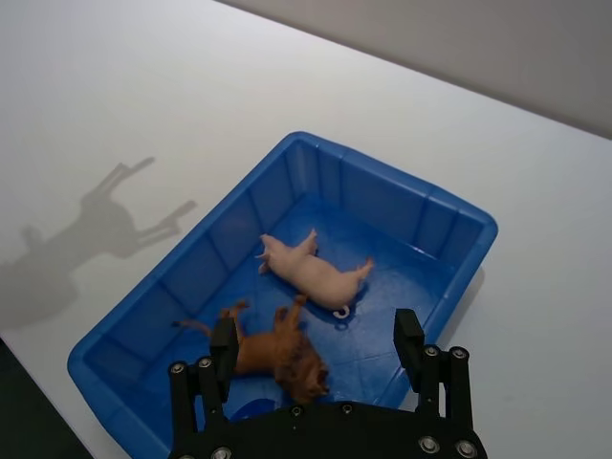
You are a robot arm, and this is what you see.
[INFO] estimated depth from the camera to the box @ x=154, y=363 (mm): 289
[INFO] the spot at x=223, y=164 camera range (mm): 407
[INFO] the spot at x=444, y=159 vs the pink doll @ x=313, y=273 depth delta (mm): 83
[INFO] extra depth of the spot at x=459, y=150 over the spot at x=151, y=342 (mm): 109
